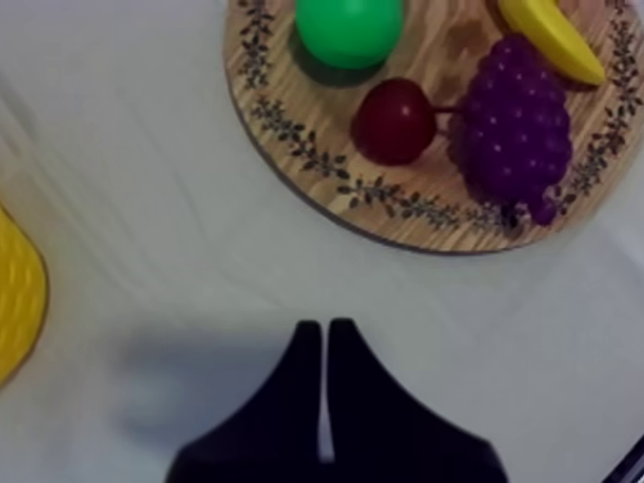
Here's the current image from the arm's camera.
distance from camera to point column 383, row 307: 32.8 centimetres
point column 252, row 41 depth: 33.6 centimetres
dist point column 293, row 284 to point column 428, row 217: 10.0 centimetres
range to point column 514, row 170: 28.1 centimetres
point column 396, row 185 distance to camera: 32.5 centimetres
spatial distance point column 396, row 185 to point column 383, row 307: 8.1 centimetres
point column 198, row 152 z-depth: 34.5 centimetres
